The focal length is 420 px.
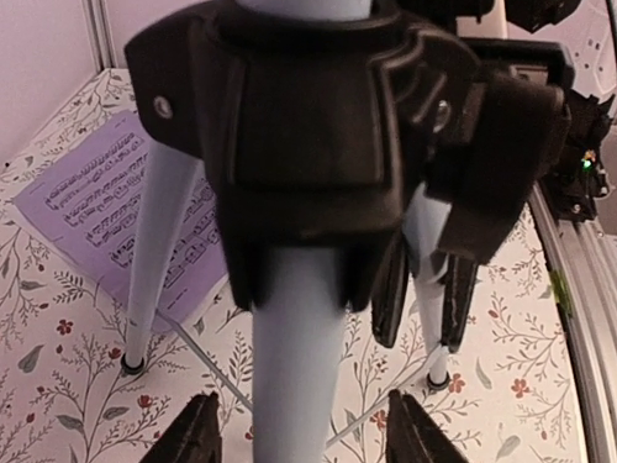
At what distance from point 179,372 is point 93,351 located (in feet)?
0.270

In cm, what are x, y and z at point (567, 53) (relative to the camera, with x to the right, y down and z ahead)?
(9.1, -6.1, 11.9)

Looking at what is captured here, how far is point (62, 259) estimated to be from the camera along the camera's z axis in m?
0.389

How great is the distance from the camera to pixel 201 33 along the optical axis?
51 mm

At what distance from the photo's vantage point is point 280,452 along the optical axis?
72 millimetres

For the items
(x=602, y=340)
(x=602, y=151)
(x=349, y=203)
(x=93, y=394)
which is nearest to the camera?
(x=349, y=203)

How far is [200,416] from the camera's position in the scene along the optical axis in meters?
0.081

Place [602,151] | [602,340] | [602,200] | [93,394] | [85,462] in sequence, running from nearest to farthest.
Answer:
[85,462] < [93,394] < [602,340] < [602,200] < [602,151]

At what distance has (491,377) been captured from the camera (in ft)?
1.094

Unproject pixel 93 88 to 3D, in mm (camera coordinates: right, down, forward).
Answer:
(-372, -242, 631)

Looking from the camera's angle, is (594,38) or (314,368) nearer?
(314,368)

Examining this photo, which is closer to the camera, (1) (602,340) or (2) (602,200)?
(1) (602,340)

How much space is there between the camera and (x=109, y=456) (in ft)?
0.882

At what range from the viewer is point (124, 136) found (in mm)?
531

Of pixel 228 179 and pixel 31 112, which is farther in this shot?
pixel 31 112

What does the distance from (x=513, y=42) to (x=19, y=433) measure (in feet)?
1.357

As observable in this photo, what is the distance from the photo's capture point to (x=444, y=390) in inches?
12.82

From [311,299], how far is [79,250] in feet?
1.381

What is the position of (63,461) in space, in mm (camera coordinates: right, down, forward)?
(-189, 183, 259)

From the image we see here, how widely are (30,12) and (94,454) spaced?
1.934 ft

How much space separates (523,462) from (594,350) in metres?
0.147

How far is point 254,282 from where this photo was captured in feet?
0.166

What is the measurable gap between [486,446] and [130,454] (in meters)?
0.278
